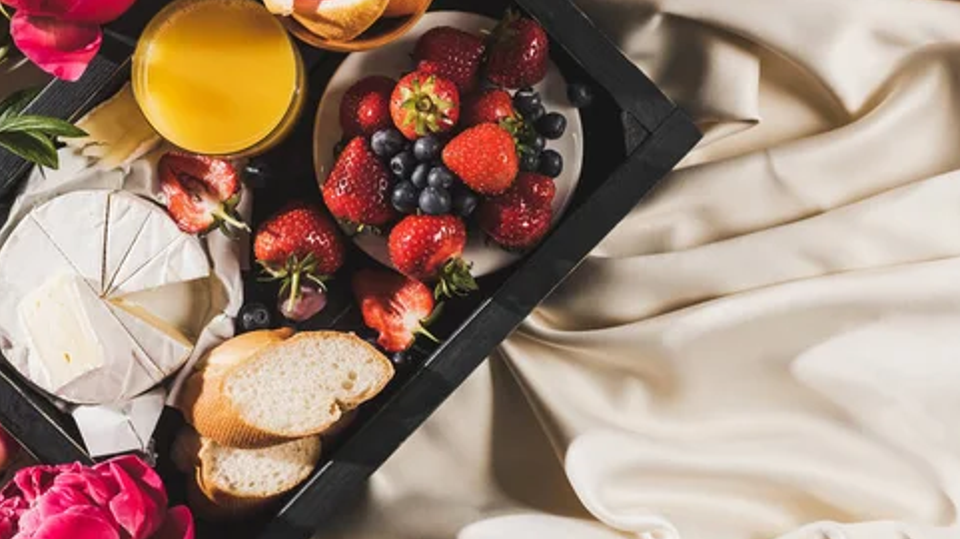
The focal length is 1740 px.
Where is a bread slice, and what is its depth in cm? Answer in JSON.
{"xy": [284, 388], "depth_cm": 87.5}
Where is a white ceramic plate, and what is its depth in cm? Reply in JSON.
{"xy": [404, 64], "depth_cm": 89.8}
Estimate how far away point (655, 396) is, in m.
0.94
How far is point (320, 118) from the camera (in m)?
0.89
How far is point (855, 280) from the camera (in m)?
0.92
